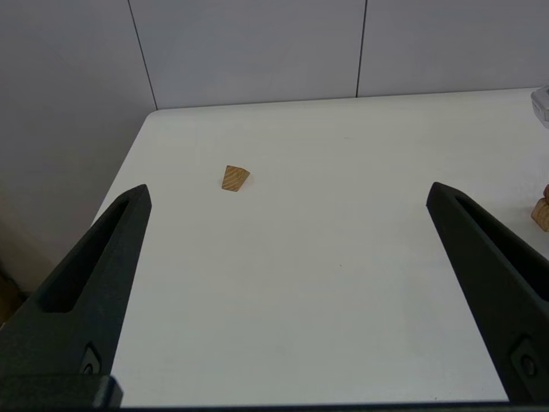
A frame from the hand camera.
Between the surface at 230,130 and the surface at 432,266, the lens is nearest to the surface at 432,266.
A string stretched from the surface at 519,143 to the surface at 432,266 would measure 324 mm.
The range from the camera to the surface at 519,143 is 584 mm.
The surface at 290,160 appears at a camera distance of 573 mm.
The surface at 71,34 appears at a camera distance of 649 mm.
The estimated distance from the surface at 290,160 to the surface at 372,301 is 270 mm.
